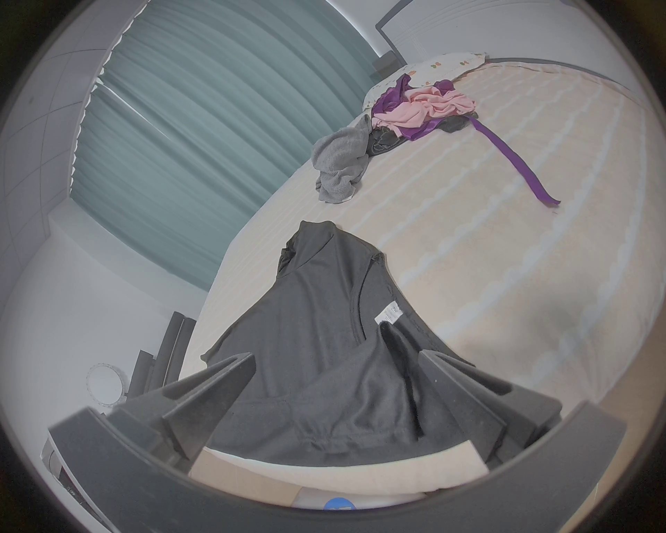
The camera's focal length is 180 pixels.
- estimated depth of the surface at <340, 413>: 16.2 centimeters
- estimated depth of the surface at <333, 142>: 40.9 centimeters
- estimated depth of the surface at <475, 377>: 5.4 centimeters
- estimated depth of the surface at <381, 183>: 34.8 centimeters
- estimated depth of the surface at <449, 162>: 24.4 centimeters
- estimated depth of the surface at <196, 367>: 54.5 centimeters
